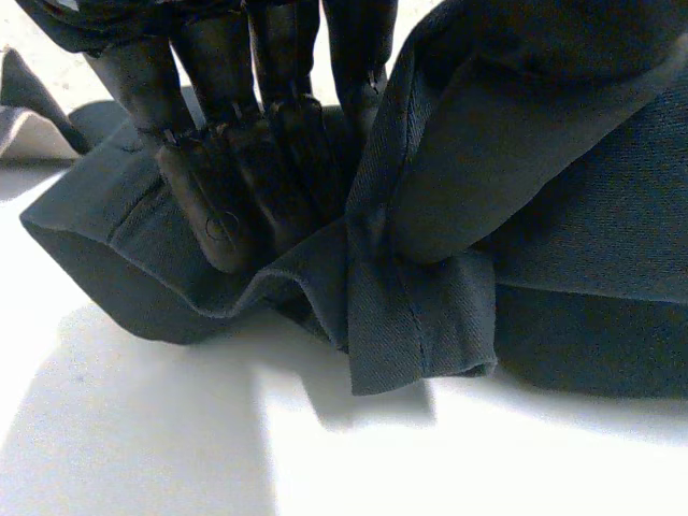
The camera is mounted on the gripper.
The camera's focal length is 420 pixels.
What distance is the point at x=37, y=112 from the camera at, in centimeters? About 24.9 cm.
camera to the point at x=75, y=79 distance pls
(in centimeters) Maybe 55.7 cm.
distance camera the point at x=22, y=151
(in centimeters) I'd estimate 26.8 cm.
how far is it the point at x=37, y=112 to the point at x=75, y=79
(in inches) Close to 15.2 in.
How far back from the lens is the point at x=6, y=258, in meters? Estimated at 0.178 m.
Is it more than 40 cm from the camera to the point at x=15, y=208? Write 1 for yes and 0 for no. 0
